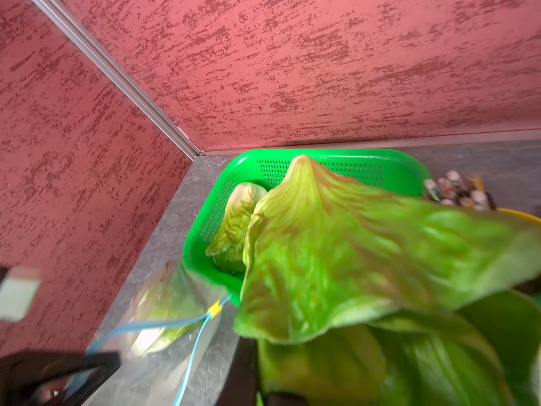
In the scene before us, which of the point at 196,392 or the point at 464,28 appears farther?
the point at 196,392

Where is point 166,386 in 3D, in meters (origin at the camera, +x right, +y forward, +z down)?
(-0.195, 0.416, 0.318)

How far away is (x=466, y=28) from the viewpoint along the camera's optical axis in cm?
29.7

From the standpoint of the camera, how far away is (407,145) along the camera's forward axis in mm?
452

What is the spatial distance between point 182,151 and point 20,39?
0.44 m

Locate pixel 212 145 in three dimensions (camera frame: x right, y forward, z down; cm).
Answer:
(-20.0, 76.6, -18.3)

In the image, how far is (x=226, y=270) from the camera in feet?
1.35

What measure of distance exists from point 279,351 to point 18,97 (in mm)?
713

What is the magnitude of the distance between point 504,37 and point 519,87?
7.9 cm

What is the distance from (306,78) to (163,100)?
0.44 metres

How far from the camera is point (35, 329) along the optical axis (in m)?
0.51

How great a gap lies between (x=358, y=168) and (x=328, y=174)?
0.28 meters

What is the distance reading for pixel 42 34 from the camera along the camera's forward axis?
472 mm

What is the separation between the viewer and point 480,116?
1.267 feet

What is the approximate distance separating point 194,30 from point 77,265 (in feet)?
1.98

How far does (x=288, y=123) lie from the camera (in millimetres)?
546

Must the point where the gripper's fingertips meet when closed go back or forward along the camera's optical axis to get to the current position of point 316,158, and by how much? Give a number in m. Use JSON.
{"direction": "forward", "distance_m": 0.302}

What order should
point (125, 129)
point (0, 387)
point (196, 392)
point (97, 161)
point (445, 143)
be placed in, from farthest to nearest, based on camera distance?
point (125, 129), point (97, 161), point (445, 143), point (196, 392), point (0, 387)

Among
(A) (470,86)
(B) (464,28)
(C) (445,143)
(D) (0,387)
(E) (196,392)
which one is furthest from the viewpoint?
(C) (445,143)

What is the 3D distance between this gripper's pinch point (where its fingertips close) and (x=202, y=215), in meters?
0.39

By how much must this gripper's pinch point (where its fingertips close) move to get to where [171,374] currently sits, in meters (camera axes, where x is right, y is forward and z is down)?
(-0.183, 0.328, 0.253)

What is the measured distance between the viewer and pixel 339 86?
0.42 meters

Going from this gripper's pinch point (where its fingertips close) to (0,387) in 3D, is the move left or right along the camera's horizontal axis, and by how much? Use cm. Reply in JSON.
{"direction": "left", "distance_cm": 19.3}

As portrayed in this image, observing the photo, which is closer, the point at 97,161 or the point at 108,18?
the point at 108,18

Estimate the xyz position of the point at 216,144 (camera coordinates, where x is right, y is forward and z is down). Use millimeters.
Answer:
(-181, 746, -183)

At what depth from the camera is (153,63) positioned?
20.94 inches

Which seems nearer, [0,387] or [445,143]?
[0,387]
